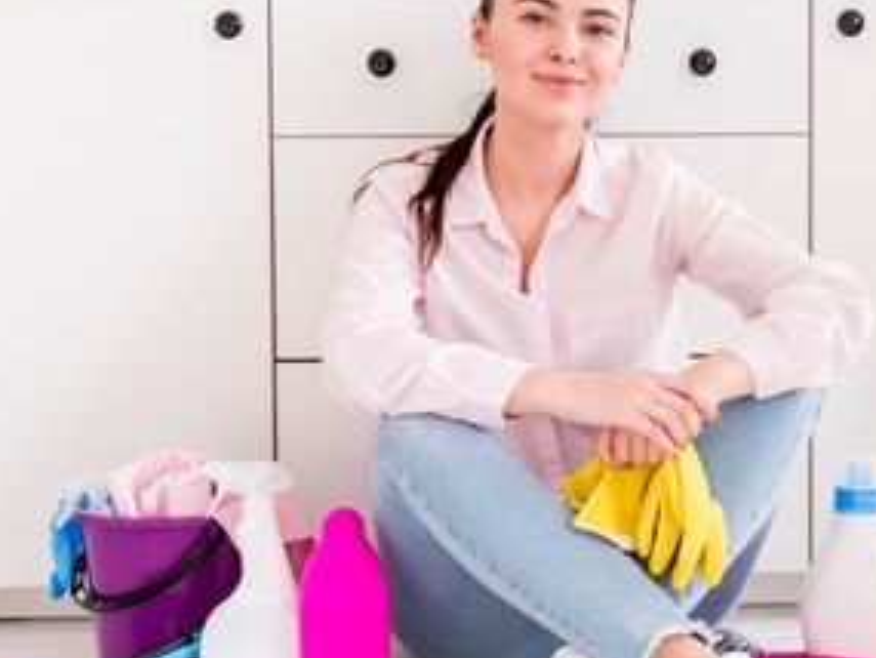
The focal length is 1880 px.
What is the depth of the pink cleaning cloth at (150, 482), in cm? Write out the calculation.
Edges: (100, 483), (212, 483)
True span ≈ 12.3 cm
Apparent span = 212 - 100 = 112 px
Distance = focal length × true span / apparent span = 1880 × 12.3 / 112 = 206.5 cm
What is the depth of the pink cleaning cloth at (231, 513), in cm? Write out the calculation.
Edges: (211, 514), (301, 507)
True span ≈ 10.2 cm
Apparent span = √((301 - 211)² + (514 - 507)²) = 90 px
Distance = focal length × true span / apparent span = 1880 × 10.2 / 90 = 213.1 cm
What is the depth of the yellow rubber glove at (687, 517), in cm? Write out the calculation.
Edges: (681, 449), (680, 591)
True span ≈ 13.7 cm
Apparent span = √((681 - 680)² + (591 - 449)²) = 142 px
Distance = focal length × true span / apparent span = 1880 × 13.7 / 142 = 181.4 cm
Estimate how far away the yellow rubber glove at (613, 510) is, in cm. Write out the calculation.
Edges: (643, 465), (627, 550)
True span ≈ 8.4 cm
Apparent span = √((643 - 627)² + (550 - 465)²) = 86 px
Distance = focal length × true span / apparent span = 1880 × 8.4 / 86 = 183.6 cm
